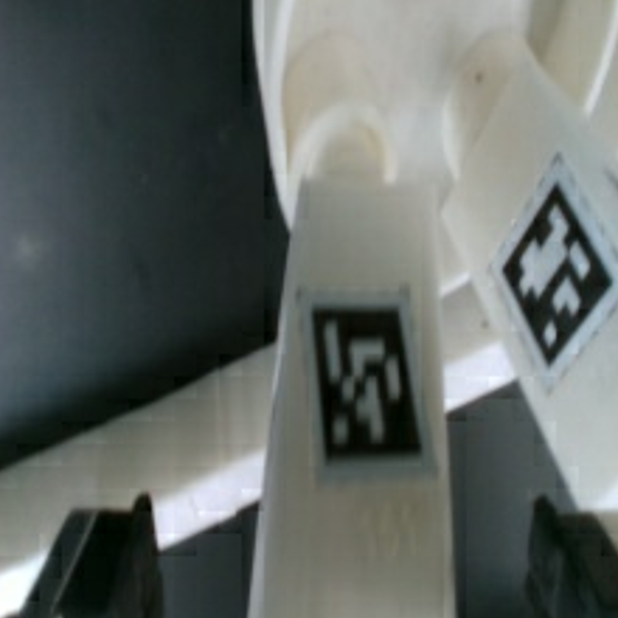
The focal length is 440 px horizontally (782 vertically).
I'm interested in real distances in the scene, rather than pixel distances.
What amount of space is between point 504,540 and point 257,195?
292 millimetres

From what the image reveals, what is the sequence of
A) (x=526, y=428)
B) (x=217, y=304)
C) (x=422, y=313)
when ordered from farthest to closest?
1. (x=526, y=428)
2. (x=217, y=304)
3. (x=422, y=313)

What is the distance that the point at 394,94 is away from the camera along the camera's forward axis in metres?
0.146

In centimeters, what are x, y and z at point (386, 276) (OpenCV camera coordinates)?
(1.8, -0.4, 10.1)

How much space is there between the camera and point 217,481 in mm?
185

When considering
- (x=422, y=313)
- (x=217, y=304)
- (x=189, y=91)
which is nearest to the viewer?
(x=422, y=313)

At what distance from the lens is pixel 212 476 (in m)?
0.184

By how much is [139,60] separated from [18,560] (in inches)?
5.05

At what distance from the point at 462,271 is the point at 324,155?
0.066 metres

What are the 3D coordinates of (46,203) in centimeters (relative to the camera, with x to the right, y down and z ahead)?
(-8.8, -2.0, 14.9)

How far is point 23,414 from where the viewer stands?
7.48 inches

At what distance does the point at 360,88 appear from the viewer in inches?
4.90

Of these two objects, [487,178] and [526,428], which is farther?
[526,428]

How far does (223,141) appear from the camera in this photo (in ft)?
0.498

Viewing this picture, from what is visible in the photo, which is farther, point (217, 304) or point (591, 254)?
point (217, 304)

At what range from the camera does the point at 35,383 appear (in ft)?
0.603

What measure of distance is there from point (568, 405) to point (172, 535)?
6.01 inches

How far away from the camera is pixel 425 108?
5.93 inches

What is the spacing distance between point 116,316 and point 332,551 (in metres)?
0.127

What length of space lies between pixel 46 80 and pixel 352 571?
0.390 ft

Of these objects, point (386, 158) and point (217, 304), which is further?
point (217, 304)

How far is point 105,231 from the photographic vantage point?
6.25 inches

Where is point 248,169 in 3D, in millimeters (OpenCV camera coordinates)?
(-22, -28, 159)
